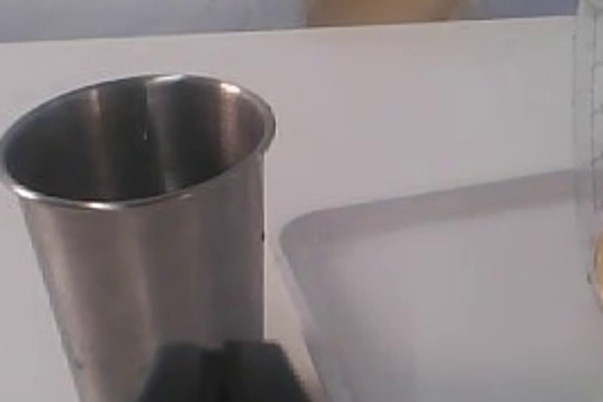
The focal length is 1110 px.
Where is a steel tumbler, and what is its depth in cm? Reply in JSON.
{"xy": [138, 238], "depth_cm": 30.5}
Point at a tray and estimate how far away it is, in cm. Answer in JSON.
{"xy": [475, 364], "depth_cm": 40.6}
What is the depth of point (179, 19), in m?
0.746
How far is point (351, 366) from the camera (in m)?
0.409
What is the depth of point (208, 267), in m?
0.322
